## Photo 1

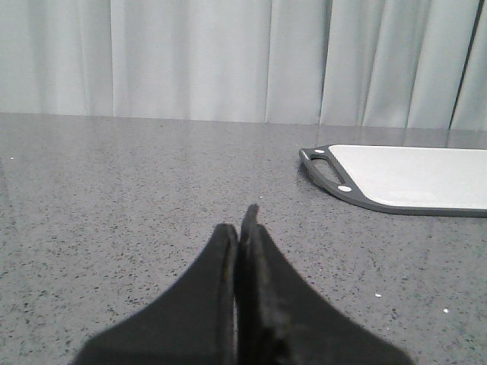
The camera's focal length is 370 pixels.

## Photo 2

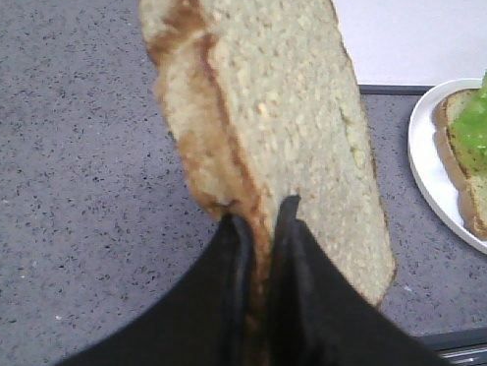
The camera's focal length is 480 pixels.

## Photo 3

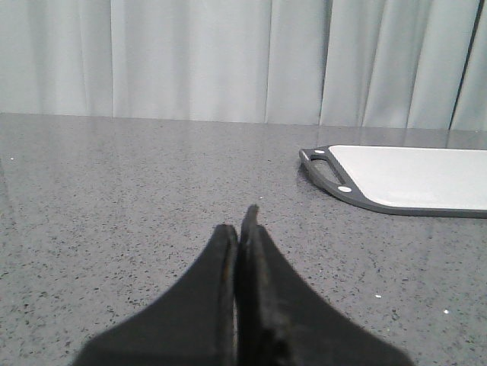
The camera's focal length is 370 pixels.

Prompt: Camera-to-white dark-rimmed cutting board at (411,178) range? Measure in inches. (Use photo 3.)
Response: approximately 19.1 inches

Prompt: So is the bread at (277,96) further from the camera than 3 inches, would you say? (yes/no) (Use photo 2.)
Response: yes

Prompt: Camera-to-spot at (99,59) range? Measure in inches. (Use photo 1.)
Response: approximately 29.0 inches

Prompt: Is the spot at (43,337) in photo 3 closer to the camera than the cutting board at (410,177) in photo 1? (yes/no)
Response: yes

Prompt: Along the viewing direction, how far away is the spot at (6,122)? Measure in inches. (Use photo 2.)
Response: approximately 14.2 inches

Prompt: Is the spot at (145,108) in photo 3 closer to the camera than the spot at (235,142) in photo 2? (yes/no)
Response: no

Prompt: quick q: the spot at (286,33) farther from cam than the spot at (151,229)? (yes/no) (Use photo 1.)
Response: yes

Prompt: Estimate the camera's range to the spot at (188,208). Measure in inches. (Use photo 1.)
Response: approximately 15.1 inches

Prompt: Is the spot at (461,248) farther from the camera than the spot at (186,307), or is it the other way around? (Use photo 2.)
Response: the spot at (461,248)

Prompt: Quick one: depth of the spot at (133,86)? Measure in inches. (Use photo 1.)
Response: approximately 29.7 inches

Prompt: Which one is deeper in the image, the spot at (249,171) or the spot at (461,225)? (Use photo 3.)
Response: the spot at (249,171)

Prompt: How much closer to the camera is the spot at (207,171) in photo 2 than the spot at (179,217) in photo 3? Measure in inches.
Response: 9.9 inches

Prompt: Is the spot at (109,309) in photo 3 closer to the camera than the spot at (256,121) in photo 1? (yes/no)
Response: yes

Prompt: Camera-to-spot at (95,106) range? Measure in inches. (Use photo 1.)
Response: approximately 30.3 inches

